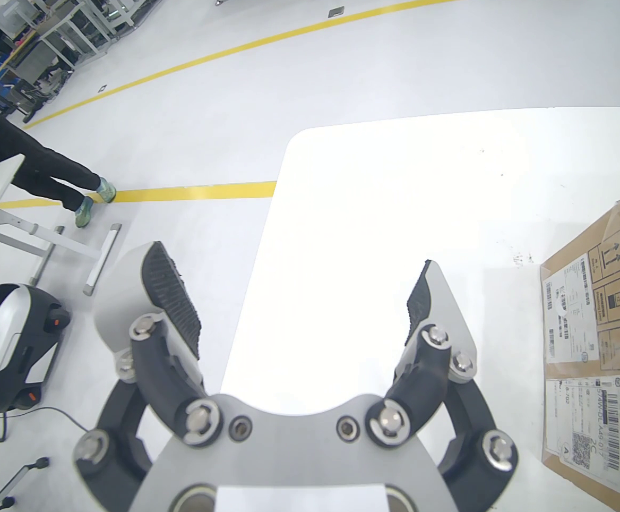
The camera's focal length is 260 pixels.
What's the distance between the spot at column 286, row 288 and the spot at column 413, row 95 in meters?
1.326 meters.
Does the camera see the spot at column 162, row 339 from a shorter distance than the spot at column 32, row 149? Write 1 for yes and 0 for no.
1
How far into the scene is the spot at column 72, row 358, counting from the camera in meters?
1.254 meters.
